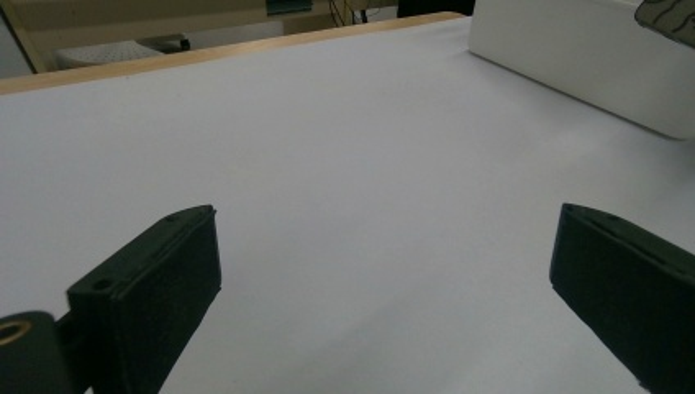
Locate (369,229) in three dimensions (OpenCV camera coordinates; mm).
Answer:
(13, 19, 218)

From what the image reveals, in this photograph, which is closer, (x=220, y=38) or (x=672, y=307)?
(x=672, y=307)

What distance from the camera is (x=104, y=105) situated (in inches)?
12.21

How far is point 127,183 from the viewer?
23.7 centimetres

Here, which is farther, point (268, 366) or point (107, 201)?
point (107, 201)

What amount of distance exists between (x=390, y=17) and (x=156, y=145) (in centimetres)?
172.1

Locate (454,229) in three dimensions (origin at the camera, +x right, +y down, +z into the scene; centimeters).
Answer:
(6.7, 2.0, 22.3)

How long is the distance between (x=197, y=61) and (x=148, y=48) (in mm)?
1481

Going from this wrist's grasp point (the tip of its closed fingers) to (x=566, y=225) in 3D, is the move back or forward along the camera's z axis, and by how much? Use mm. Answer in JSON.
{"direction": "back", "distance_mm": 24}

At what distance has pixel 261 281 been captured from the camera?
0.19m

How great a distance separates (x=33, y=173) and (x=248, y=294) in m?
0.18

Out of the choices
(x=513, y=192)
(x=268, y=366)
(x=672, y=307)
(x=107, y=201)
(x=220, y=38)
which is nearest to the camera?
(x=672, y=307)

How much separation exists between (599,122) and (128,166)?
1.347 feet

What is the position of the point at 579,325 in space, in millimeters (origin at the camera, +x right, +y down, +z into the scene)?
(116, 64, 177)

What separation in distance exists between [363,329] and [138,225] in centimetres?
14.5

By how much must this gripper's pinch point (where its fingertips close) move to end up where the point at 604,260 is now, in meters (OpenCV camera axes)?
(0.047, 0.007, -0.035)

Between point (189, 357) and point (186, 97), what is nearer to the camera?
point (189, 357)

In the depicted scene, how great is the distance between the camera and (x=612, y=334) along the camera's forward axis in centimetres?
7.8

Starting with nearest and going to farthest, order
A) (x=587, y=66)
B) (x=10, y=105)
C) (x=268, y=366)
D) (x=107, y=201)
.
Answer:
(x=268, y=366), (x=107, y=201), (x=10, y=105), (x=587, y=66)

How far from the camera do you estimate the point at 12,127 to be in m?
0.28

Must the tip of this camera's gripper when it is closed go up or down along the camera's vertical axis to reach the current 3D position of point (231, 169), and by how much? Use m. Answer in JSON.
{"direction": "up", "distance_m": 0.027}

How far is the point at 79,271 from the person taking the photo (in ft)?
0.60

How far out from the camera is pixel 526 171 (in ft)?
0.90

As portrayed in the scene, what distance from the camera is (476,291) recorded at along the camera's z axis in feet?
0.62

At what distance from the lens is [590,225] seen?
8.2cm

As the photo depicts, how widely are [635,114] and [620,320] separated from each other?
13.90 inches

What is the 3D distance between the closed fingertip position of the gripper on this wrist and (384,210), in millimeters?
119
